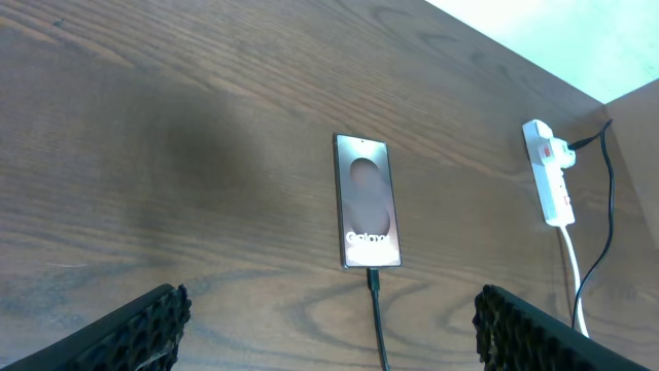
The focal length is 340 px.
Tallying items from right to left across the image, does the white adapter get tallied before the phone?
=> Yes.
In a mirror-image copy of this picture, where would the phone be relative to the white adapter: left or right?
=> Right.
